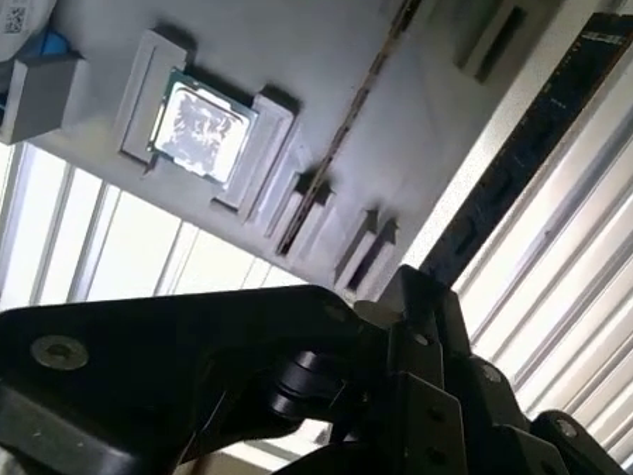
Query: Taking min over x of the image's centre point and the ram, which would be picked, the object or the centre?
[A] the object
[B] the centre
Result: B
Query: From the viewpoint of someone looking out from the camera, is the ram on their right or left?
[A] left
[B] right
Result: B
